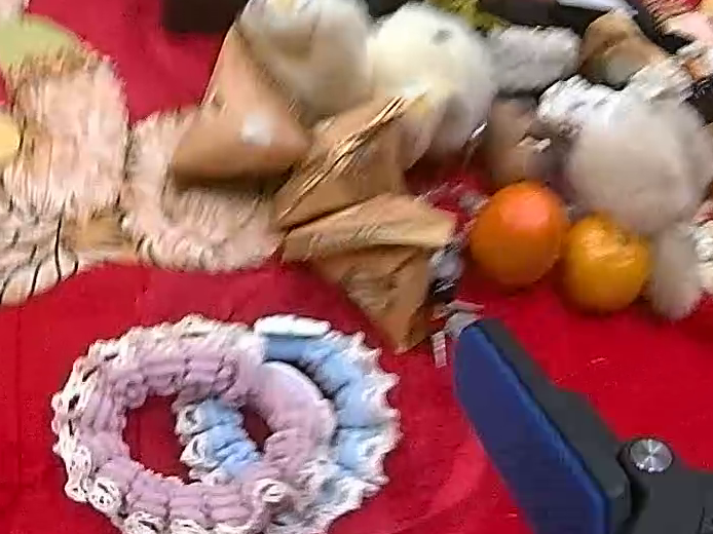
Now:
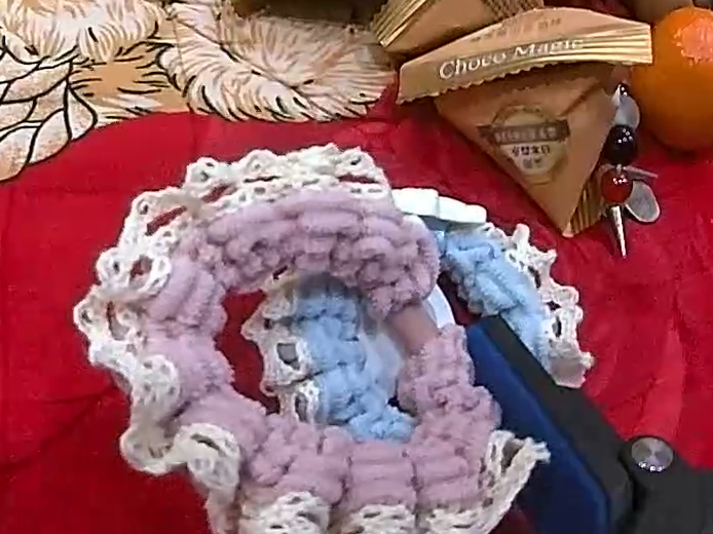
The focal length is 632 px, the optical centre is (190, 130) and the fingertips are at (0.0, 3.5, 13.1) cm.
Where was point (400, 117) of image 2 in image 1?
[284, 269]
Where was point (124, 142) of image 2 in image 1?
[96, 283]
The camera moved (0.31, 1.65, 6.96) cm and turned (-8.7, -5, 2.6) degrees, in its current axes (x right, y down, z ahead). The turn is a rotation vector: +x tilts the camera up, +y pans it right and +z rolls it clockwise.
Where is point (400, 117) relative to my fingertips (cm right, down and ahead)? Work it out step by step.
Same point in image 1: (284, 269)
Lens distortion: too large to triangulate
Estimated depth ≈ 14.3 cm
Right of the camera = (x − centre x) × depth ÷ focal length = (400 − 190) × 14.3 ÷ 632 = 4.8 cm
Down from the camera = (y − centre y) × depth ÷ focal length = (117 − 130) × 14.3 ÷ 632 = -0.3 cm
From the fingertips = (right, down, depth) − fingertips = (4.8, -0.3, 14.3) − (0.0, 3.5, 13.1) = (4.8, -3.8, 1.2) cm
If I closed now, would that point be between the fingertips? no
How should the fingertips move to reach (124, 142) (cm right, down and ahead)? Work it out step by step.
Same point in image 1: (96, 283)
Lens distortion: too large to triangulate
Estimated depth ≈ 13.6 cm
Right of the camera = (x − centre x) × depth ÷ focal length = (124 − 190) × 13.6 ÷ 632 = -1.4 cm
Down from the camera = (y − centre y) × depth ÷ focal length = (142 − 130) × 13.6 ÷ 632 = 0.3 cm
From the fingertips = (right, down, depth) − fingertips = (-1.4, 0.3, 13.6) − (0.0, 3.5, 13.1) = (-1.4, -3.2, 0.5) cm
If I closed now, would that point be between the fingertips? no
